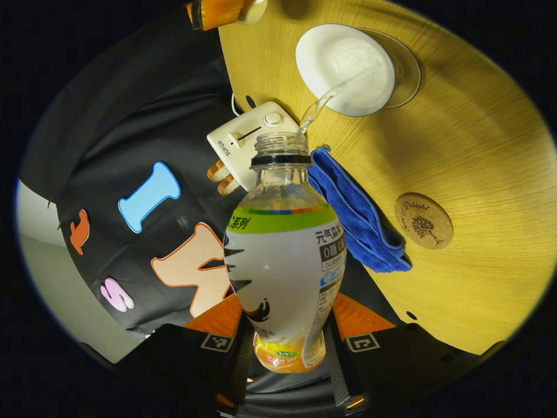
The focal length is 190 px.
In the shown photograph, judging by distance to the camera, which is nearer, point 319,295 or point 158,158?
point 319,295

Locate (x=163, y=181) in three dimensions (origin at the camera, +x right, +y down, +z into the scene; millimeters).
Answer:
(-489, -133, 671)

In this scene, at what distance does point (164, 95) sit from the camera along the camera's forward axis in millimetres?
635

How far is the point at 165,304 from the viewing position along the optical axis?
1.967 feet

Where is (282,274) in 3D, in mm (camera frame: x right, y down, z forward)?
(2, 31, 73)

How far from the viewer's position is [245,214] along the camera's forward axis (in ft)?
0.278

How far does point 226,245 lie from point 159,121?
0.925m

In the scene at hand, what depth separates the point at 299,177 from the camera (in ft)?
0.307

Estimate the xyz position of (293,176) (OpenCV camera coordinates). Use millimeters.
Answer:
(7, -19, 92)

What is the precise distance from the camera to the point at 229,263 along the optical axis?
3.27 inches

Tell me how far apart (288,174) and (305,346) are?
0.120 m

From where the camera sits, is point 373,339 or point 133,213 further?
point 133,213

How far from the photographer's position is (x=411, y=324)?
58 millimetres

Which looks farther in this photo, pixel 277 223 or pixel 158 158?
pixel 158 158

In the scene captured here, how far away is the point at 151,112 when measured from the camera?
2.093 ft

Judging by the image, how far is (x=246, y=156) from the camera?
276mm

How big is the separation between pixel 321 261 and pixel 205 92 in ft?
3.219

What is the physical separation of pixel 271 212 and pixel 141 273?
842 mm

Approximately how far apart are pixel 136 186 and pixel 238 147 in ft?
2.301

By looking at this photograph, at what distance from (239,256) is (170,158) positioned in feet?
2.628

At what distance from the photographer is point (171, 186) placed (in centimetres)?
68.0
